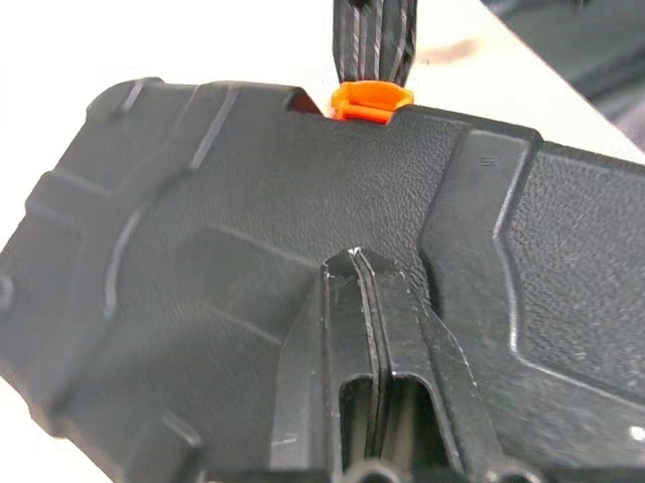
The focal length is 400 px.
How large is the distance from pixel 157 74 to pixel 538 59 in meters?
0.199

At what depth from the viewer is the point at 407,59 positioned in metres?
0.136

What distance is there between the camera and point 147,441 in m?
0.115

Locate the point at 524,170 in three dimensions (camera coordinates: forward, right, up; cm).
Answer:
(11.1, 5.7, 2.0)

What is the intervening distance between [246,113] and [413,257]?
0.089 metres

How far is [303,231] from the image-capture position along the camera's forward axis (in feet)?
0.395

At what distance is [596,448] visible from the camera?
0.082 metres

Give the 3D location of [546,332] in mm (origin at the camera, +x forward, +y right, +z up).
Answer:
(95, 54, -22)

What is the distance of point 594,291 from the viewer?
3.76 inches

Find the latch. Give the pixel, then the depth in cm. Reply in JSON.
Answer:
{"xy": [371, 100], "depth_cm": 13.3}

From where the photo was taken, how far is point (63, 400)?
13.5cm

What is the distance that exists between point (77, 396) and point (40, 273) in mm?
61

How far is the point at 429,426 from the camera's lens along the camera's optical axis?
0.056 metres

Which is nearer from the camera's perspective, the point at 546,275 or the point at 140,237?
the point at 546,275

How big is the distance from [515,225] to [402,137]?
0.044 metres

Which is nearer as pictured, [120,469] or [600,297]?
[600,297]

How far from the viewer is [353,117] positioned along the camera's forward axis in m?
0.132

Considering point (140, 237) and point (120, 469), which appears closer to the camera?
point (120, 469)
